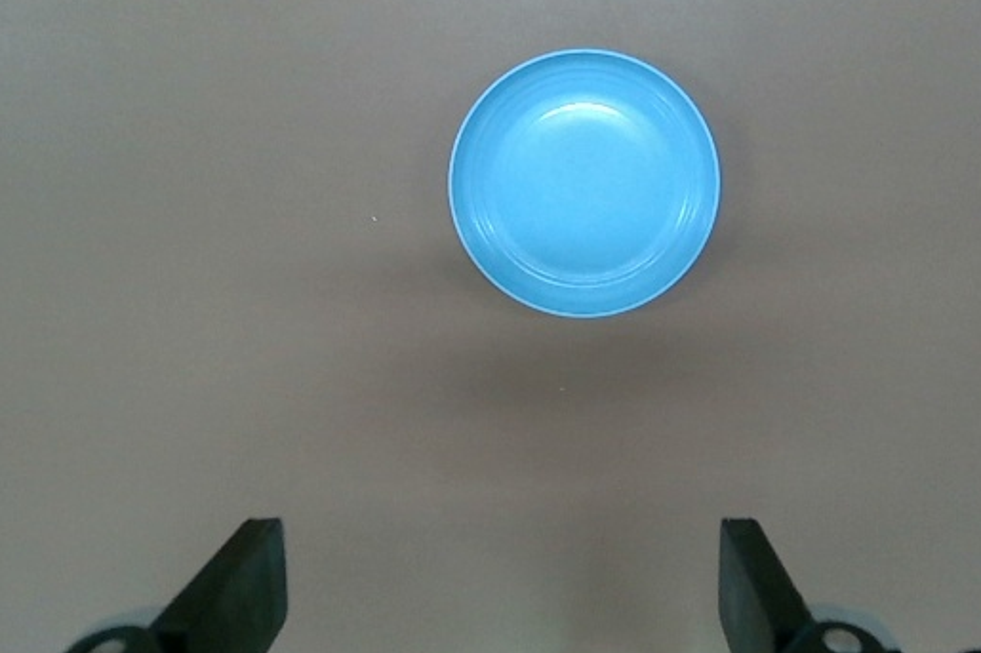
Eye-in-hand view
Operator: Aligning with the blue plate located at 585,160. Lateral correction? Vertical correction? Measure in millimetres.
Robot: Approximately 36 mm to the right and 99 mm up.
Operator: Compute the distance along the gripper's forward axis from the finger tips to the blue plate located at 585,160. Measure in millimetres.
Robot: That'd be 399 mm.
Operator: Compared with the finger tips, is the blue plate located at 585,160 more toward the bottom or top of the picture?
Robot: The blue plate located at 585,160 is closer to the top edge than the finger tips.
